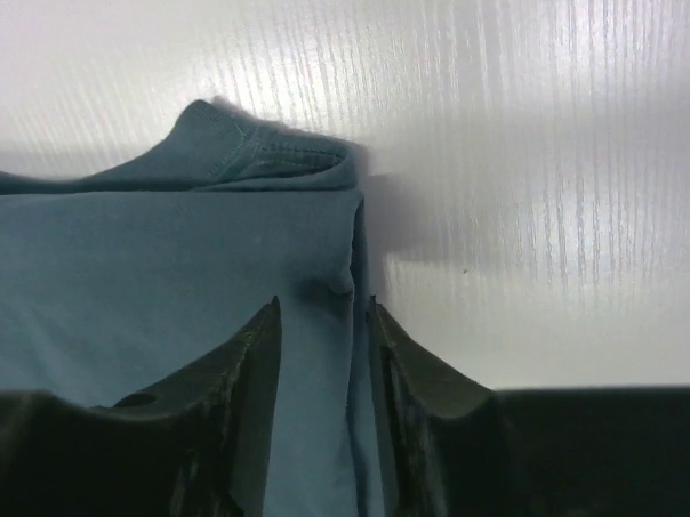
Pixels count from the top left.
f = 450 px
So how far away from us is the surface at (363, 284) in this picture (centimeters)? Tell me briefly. The camera is separated from the surface at (363, 284) by 19.3 cm.
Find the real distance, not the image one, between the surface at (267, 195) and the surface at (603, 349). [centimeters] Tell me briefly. The estimated distance from the surface at (603, 349) to the surface at (267, 195) is 15.1 cm.
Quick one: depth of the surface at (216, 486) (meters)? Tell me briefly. From where the picture was taken, the surface at (216, 486) is about 0.075 m away.
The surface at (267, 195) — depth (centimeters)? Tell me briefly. The surface at (267, 195) is at a depth of 18.5 cm.
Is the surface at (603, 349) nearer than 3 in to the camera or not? no
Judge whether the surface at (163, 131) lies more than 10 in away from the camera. no
